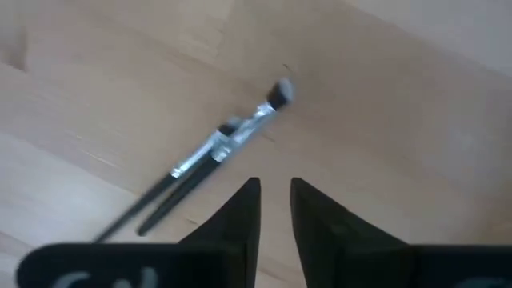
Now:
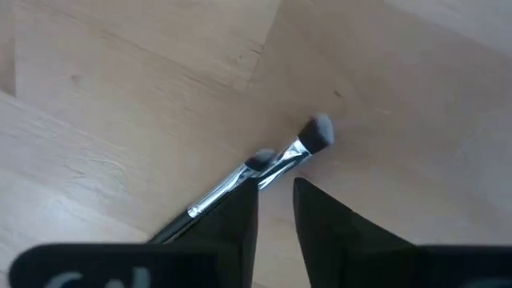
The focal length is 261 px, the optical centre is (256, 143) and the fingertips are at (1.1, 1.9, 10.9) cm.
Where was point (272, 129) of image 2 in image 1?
[236, 96]
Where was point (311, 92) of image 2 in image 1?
[266, 64]
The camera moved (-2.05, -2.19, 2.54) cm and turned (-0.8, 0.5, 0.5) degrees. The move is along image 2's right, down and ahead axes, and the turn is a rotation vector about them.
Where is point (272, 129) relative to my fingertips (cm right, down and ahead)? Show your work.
In image 1: (236, 96)
Lens distortion: small
With the camera's turn undone = (236, 96) rotated by (0.8, -0.5, -0.5) degrees = (233, 92)
Disparity in x = 233 − 272 = -39 px
Pixels from centre = 233 − 256 = -23 px
Depth = (focal length × move right − pixels from centre × move ahead) / disparity = (261 × (-2.05) − (-23) × 2.54) / (-39) = (-535.05 − (-58.42)) / (-39) = -476.63 / (-39) = 12.2 cm
Right of the camera = (x − centre x) × depth / focal length = (272 − 256) × 12.2 / 261 = 0.7 cm
Down from the camera = (y − centre y) × depth / focal length = (129 − 143) × 12.2 / 261 = -0.7 cm
From the fingertips = (right, down, depth) − fingertips = (0.7, -0.7, 12.2) − (1.1, 1.9, 10.9) = (-0.4, -2.6, 1.3) cm
Between the fingers? no
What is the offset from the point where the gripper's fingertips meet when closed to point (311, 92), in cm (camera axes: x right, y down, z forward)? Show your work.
In image 1: (266, 64)
Lens distortion: small
With the camera's turn undone = (266, 64) rotated by (0.8, -0.5, -0.5) degrees = (263, 60)
Disparity in x = 263 − 311 = -48 px
Pixels from centre = 263 − 256 = 7 px
Depth = (focal length × move right − pixels from centre × move ahead) / disparity = (261 × (-2.05) − 7 × 2.54) / (-48) = (-535.05 − 17.78) / (-48) = -552.83 / (-48) = 11.5 cm
Right of the camera = (x − centre x) × depth / focal length = (311 − 256) × 11.5 / 261 = 2.4 cm
Down from the camera = (y − centre y) × depth / focal length = (92 − 143) × 11.5 / 261 = -2.2 cm
From the fingertips = (right, down, depth) − fingertips = (2.4, -2.2, 11.5) − (1.1, 1.9, 10.9) = (1.3, -4.1, 0.6) cm
Between the fingers? no
